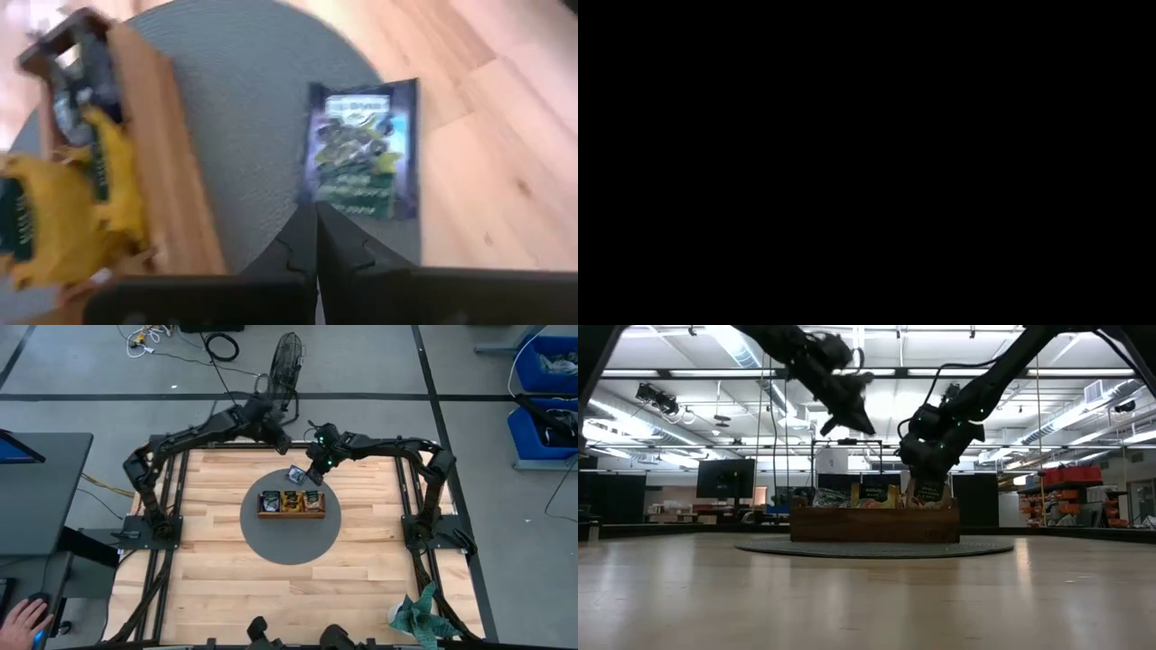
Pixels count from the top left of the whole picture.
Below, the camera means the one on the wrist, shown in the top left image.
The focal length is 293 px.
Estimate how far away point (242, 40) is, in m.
0.216
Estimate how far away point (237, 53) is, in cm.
21.5
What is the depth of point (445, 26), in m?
0.168
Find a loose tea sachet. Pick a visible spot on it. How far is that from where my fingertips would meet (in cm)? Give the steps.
Where the fingertips would meet: pixel (314, 214), depth: about 10.9 cm
Loose tea sachet: pixel (361, 158), depth: about 16.2 cm
Forward = object depth - fingertip depth = 16.2 - 10.9 = 5.3 cm
Right of the fingertips: about 3.1 cm
Down from the fingertips: about -2.2 cm
Total distance = sqrt(forward^2 + right^2 + down^2) = sqrt(5.3^2 + 3.1^2 + (-2.2)^2) = 6.5 cm
